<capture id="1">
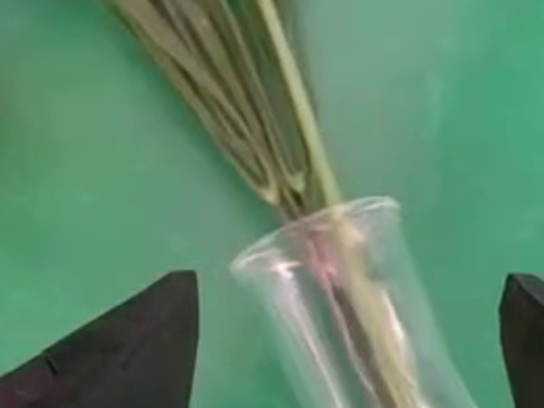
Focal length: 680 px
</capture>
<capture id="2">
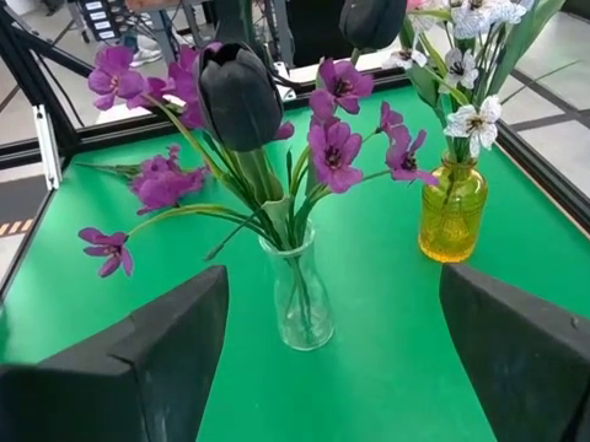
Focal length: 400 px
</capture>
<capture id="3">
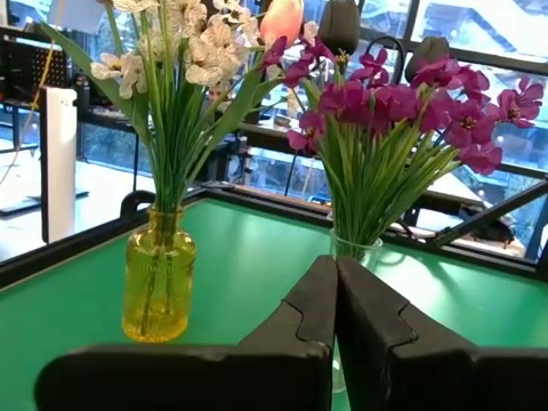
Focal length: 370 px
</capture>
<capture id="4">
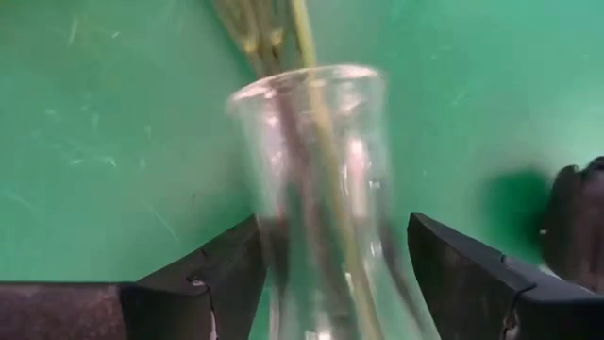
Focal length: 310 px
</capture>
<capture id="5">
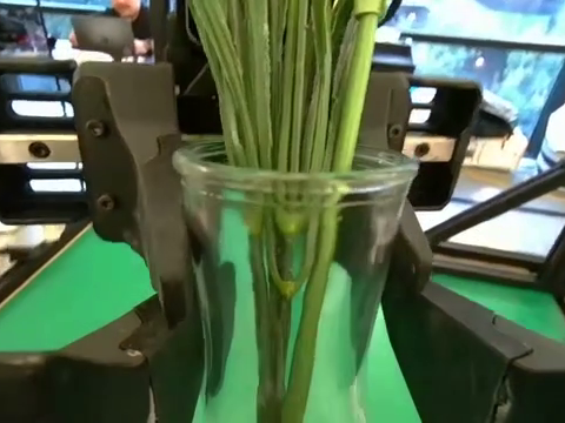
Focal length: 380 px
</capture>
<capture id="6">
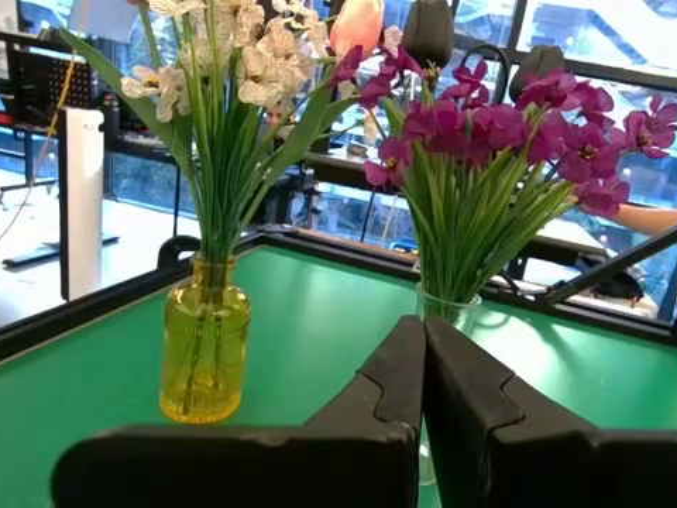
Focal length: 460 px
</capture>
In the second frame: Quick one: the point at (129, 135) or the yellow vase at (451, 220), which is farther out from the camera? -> the point at (129, 135)
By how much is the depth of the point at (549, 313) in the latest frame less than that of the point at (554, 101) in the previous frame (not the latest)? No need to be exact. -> 2.19 metres
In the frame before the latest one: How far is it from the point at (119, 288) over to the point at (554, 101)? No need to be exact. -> 3.41 metres
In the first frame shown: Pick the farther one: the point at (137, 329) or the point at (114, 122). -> the point at (114, 122)
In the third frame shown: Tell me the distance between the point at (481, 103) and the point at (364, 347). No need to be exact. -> 0.25 metres
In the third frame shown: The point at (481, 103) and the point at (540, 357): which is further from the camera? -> the point at (481, 103)
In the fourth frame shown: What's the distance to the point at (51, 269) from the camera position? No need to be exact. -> 0.09 metres
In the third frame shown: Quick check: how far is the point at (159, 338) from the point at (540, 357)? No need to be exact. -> 0.37 metres
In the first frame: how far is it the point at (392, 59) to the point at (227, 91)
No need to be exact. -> 0.06 metres
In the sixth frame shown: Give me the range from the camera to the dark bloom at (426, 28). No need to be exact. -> 0.30 metres
